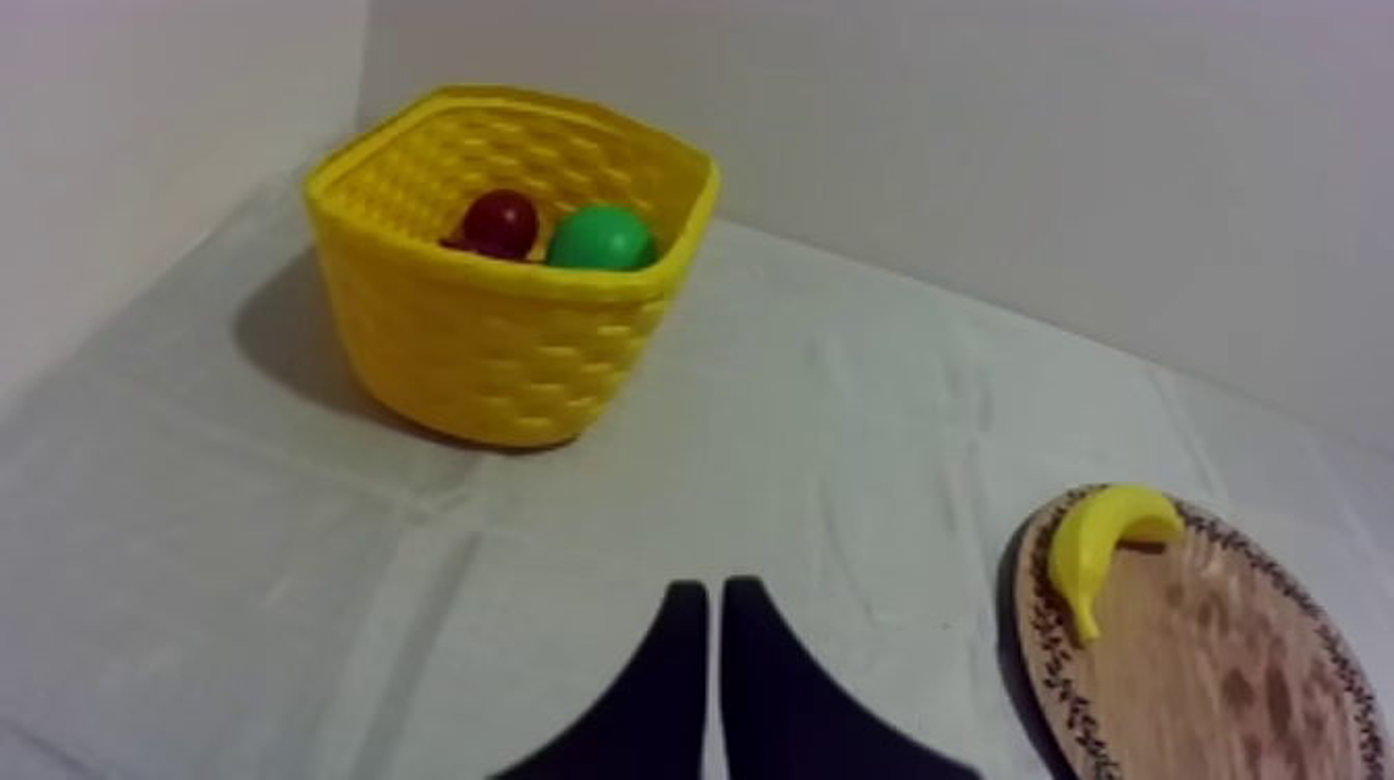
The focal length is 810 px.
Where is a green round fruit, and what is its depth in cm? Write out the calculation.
Pixel: (600, 237)
Endpoints: (552, 237), (654, 237)
Size in pixels = 654 - 552 = 102 px
Physical size ≈ 5.8 cm
Distance = focal length · physical size / size in pixels = 810 · 5.8 / 102 = 46.1 cm
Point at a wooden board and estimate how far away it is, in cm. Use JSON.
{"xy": [1224, 662], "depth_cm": 36.8}
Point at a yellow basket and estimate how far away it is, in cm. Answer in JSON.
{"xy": [500, 332], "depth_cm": 32.3}
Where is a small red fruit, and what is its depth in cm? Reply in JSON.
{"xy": [500, 220], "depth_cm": 46.0}
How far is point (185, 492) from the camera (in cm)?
30.2
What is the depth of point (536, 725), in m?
0.27
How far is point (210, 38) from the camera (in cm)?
40.6
